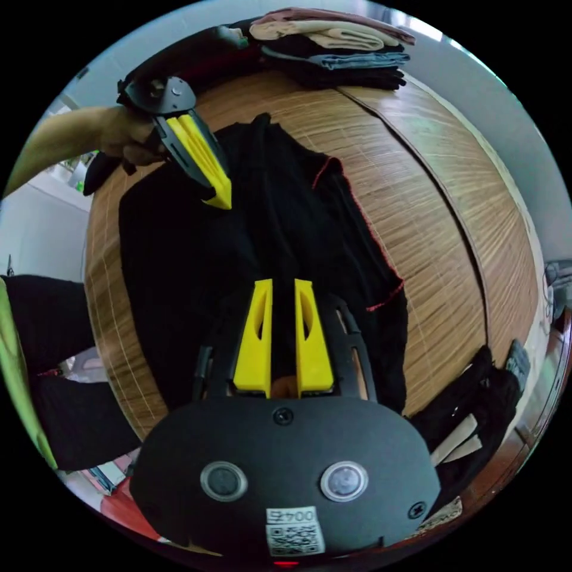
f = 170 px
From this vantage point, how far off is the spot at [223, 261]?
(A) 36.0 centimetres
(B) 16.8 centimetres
B

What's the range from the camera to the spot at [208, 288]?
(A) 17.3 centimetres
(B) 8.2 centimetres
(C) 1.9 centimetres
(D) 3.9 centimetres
A

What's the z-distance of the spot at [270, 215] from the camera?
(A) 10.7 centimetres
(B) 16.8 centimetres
B

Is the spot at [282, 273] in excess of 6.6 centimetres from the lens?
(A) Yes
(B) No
A

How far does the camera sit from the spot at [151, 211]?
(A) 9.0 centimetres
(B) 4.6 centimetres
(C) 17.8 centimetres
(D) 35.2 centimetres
C

